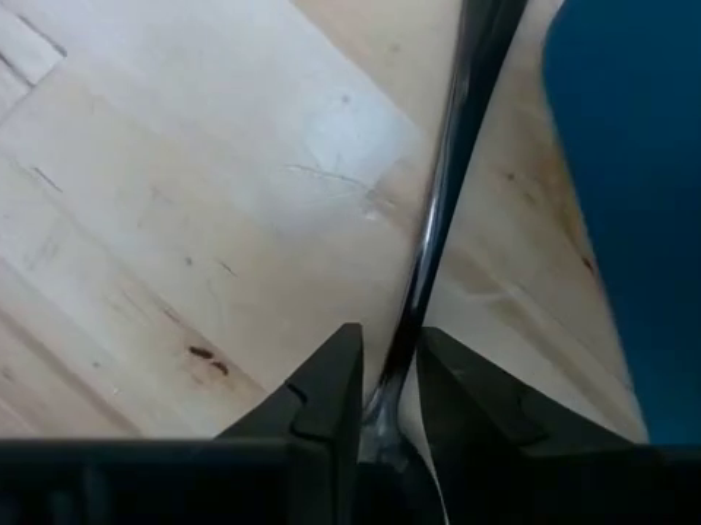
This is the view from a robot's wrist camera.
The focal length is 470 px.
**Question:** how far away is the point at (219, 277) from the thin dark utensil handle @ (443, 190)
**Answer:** Roughly 5.6cm.

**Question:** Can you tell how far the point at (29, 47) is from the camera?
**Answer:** Roughly 10.6cm.

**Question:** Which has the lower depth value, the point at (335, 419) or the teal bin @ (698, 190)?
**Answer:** The point at (335, 419).

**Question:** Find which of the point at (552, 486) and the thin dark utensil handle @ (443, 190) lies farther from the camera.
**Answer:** The thin dark utensil handle @ (443, 190).

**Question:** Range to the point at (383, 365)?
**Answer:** Roughly 11.5cm.

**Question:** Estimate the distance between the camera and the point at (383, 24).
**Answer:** Roughly 11.1cm.

